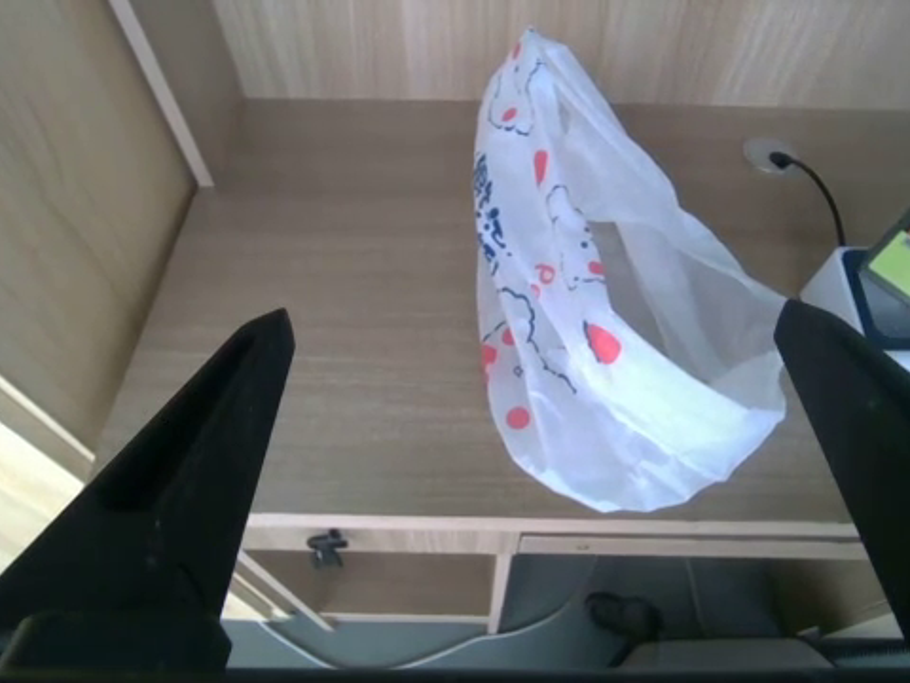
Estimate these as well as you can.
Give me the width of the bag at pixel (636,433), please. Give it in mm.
287 mm.
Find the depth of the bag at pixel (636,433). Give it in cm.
40.9 cm.
